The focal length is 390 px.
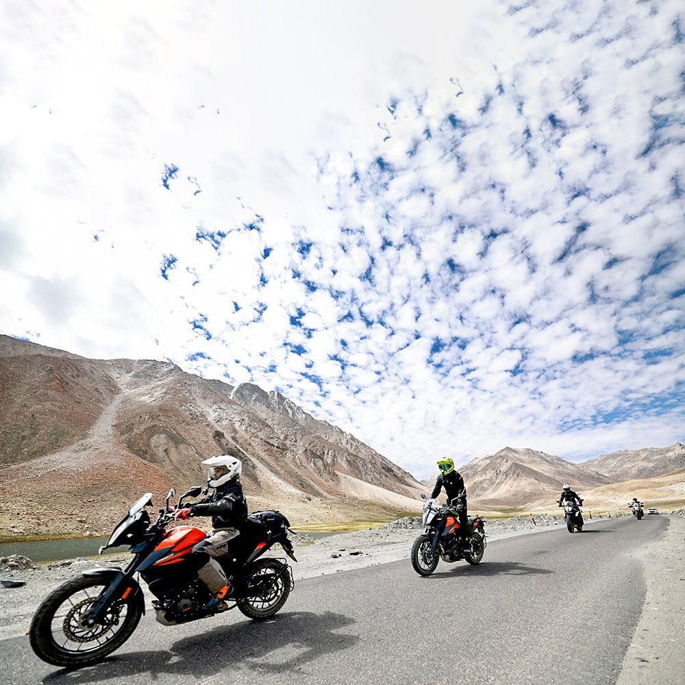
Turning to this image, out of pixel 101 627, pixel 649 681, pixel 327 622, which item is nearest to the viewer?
pixel 649 681

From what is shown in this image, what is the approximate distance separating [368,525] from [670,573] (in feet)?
166

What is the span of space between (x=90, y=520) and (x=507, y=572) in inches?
1932

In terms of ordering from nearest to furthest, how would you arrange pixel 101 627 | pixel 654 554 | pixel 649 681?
pixel 649 681 < pixel 101 627 < pixel 654 554

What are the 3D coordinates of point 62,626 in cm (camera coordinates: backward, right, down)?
(-438, -318, 322)

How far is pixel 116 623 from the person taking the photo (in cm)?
468

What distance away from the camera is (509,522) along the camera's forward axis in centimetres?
3156

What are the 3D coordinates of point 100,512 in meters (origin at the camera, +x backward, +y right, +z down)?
(-47.69, -29.97, 20.99)

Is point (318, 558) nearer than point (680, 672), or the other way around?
point (680, 672)

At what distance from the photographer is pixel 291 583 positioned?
631 cm

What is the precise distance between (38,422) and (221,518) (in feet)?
317

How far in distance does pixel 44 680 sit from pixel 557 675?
526 cm

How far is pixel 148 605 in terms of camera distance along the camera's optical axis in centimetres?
695

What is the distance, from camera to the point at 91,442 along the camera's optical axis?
79500 mm

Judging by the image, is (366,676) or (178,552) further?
(178,552)

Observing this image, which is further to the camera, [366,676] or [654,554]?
[654,554]

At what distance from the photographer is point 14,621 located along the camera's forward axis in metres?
5.90

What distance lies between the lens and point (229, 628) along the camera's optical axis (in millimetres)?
5492

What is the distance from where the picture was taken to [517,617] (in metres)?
5.73

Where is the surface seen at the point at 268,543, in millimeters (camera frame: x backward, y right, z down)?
(-6137, -1173, 3202)

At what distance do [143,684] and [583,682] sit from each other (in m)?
4.38

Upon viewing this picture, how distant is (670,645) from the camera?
4.70 metres

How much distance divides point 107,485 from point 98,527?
19330 millimetres
